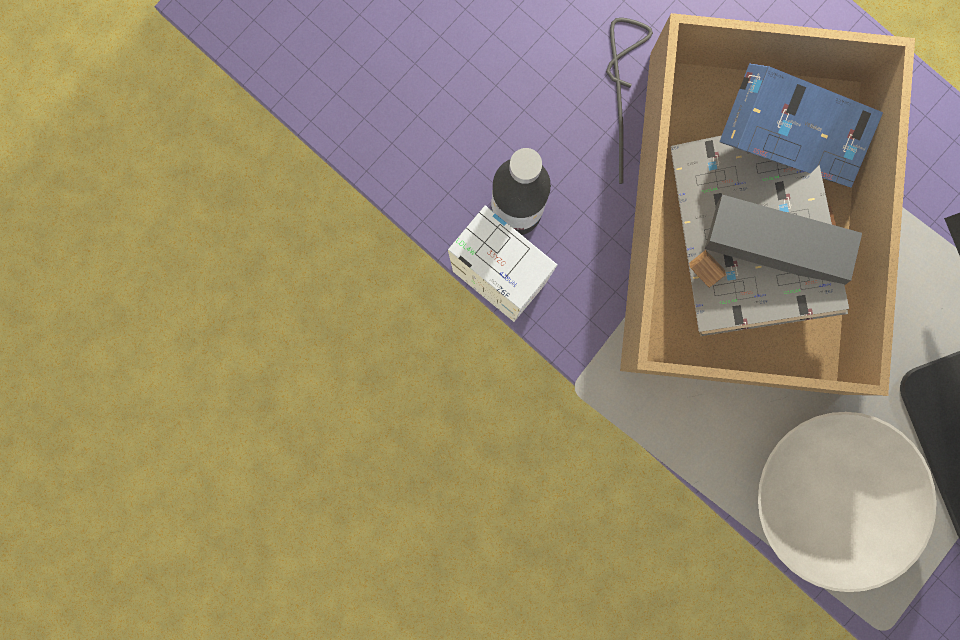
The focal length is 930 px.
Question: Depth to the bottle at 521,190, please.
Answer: About 0.912 m

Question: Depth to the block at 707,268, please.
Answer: About 0.999 m

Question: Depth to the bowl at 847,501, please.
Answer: About 1.067 m

